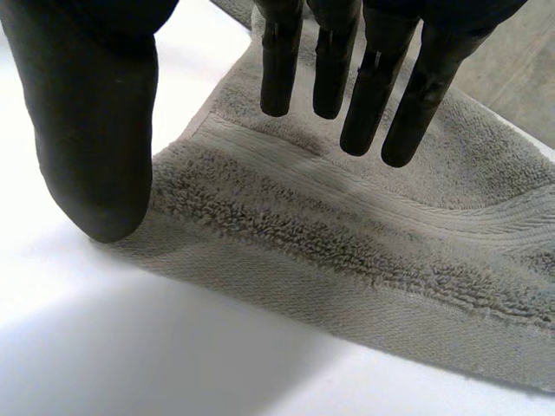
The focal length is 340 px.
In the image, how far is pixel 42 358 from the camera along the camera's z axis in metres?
0.087

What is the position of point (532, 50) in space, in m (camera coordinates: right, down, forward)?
(0.457, -0.273, 0.599)

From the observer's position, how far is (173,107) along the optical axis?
185 mm

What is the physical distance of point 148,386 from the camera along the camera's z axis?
3.54 inches

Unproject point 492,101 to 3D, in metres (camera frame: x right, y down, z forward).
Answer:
(0.422, -0.200, 0.656)

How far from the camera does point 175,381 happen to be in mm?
92

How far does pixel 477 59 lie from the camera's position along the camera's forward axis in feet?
2.177

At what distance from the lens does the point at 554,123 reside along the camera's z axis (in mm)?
593

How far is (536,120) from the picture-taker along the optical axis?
2.003 ft

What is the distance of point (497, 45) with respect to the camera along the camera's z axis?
2.087ft

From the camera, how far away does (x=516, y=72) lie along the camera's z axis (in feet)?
2.039
